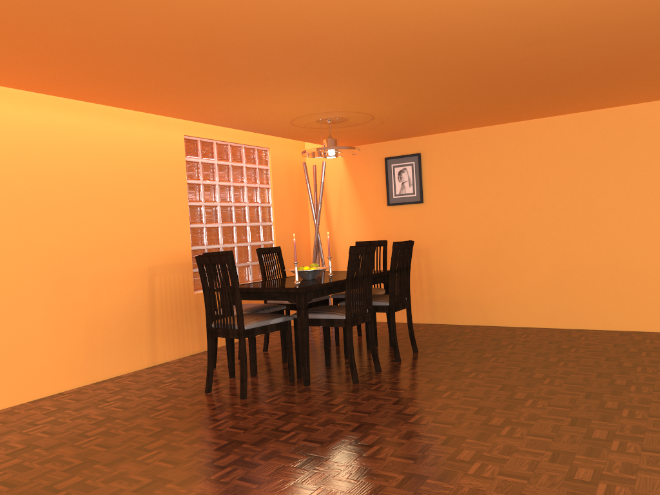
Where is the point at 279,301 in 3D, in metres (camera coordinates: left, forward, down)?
(0.38, 4.31, 0.41)

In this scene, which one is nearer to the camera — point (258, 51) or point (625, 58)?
point (258, 51)

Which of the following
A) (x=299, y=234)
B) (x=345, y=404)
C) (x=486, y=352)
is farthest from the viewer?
(x=299, y=234)

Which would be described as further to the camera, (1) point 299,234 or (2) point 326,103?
(1) point 299,234

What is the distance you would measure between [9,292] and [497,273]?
12.0 feet

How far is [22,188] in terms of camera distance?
3364mm

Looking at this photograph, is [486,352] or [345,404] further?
[486,352]

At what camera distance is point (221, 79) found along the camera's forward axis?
2.98 meters

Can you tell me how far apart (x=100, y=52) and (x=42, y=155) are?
131 cm

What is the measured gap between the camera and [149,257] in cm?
413

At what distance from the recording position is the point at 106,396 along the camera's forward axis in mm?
3377

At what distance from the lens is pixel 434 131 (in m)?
4.96

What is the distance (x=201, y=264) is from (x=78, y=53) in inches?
50.2

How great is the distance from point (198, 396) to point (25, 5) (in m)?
2.15

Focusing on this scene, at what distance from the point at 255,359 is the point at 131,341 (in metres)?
0.94

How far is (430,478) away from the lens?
6.60 feet

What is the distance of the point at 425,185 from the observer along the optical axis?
17.1 ft

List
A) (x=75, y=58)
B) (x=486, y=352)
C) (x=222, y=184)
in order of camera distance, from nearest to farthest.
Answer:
(x=75, y=58)
(x=486, y=352)
(x=222, y=184)

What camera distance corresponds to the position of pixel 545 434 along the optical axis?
2.36 metres

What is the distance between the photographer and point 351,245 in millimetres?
5644

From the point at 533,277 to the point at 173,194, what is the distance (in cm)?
298

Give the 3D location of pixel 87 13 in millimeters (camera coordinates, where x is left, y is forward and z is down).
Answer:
(865, 2037, -833)

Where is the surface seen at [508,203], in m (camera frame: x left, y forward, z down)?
(-1.51, 4.82, -0.37)
